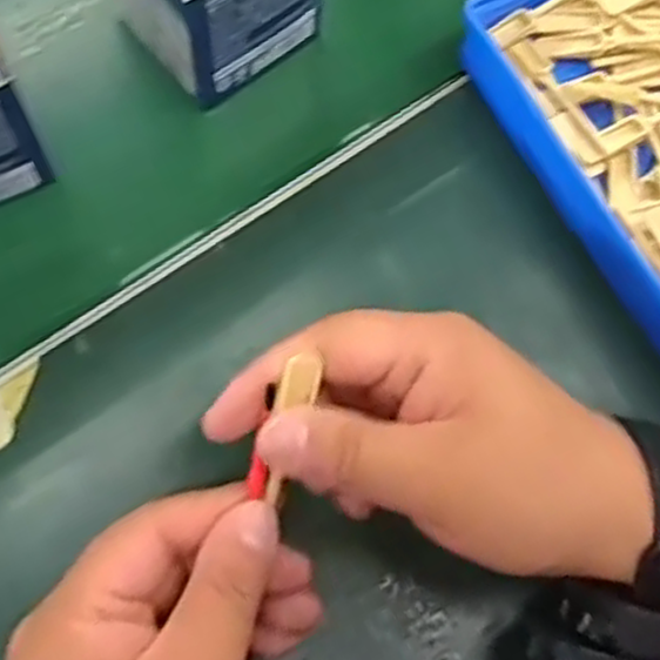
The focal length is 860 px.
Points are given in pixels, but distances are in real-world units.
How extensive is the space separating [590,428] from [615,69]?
0.707 feet

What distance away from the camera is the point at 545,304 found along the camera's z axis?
1.331ft

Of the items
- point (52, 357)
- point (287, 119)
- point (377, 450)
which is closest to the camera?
point (377, 450)

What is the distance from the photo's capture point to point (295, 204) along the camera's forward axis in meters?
0.40

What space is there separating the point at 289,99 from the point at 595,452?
0.912 ft

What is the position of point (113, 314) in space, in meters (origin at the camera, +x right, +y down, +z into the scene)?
(-0.096, -0.010, 0.385)

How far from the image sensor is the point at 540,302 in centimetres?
40.6

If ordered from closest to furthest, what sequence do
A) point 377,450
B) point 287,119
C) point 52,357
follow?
point 377,450 < point 52,357 < point 287,119

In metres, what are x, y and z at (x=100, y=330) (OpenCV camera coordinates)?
(-0.101, -0.002, 0.385)

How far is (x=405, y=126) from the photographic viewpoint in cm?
41.9

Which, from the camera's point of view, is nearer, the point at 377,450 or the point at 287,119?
the point at 377,450

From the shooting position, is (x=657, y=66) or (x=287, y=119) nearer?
(x=657, y=66)

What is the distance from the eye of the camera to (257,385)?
0.29 m

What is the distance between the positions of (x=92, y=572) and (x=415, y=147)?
0.24m

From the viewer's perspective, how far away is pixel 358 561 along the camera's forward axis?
1.224 ft

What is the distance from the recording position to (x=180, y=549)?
30.0cm

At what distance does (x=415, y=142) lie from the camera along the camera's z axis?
1.376ft

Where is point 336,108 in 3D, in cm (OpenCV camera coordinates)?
(0.4, -13.4, 49.7)

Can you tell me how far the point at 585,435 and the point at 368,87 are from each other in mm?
278

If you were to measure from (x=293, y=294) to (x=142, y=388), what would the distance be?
79mm

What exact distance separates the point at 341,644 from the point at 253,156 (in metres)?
0.25

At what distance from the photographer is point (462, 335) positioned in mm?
296

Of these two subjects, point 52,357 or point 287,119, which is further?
point 287,119
